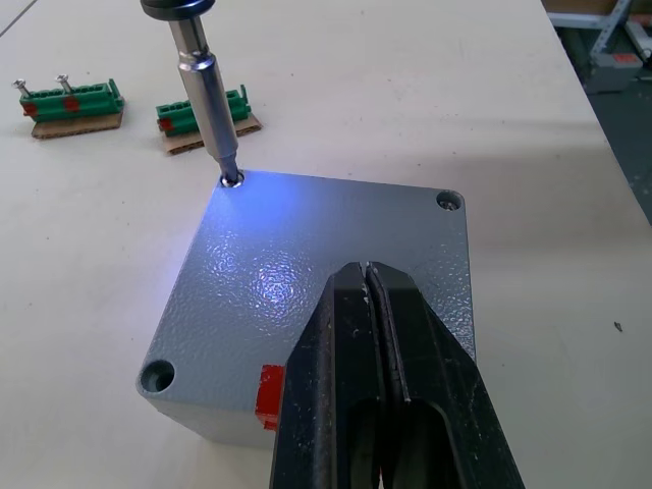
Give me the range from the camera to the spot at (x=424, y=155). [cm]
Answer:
21.1 cm or so.
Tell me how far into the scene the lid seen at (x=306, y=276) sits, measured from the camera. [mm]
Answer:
Its depth is about 106 mm.
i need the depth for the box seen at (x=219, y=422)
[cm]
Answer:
10.2 cm.
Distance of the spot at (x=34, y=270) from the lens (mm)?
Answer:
The spot at (x=34, y=270) sits about 165 mm away.
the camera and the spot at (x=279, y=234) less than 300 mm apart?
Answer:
yep
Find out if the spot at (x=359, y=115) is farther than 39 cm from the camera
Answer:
nope
